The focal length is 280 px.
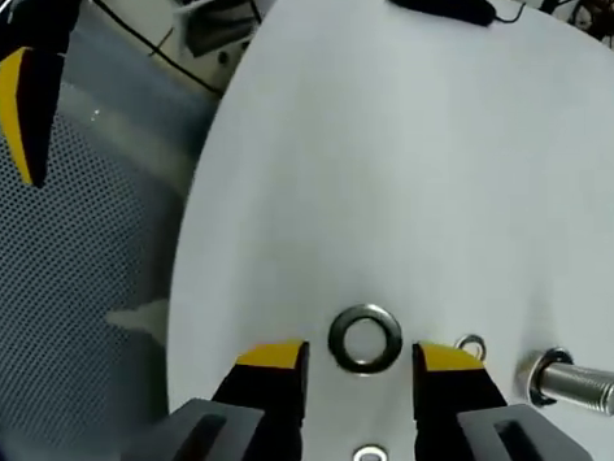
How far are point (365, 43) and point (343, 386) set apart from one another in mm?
237

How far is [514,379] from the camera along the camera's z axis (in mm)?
102

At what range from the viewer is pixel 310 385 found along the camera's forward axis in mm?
125

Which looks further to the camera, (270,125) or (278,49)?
(278,49)

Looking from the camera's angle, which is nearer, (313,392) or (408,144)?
(313,392)

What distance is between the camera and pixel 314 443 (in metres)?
0.115

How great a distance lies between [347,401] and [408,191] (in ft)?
0.383

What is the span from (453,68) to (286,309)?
0.205 metres

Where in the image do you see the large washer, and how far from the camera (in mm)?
[366, 340], 126 mm

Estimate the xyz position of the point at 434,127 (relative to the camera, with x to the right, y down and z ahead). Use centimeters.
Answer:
(7.8, -6.5, 15.0)

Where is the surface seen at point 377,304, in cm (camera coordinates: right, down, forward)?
(3.4, 3.7, 13.0)

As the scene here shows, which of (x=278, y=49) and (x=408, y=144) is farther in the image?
(x=278, y=49)

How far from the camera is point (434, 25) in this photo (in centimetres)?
17.8

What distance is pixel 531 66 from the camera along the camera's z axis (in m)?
0.151

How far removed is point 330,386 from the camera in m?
0.123

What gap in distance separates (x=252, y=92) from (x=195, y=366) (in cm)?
18.6

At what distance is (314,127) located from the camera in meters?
0.164

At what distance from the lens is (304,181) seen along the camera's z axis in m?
0.155
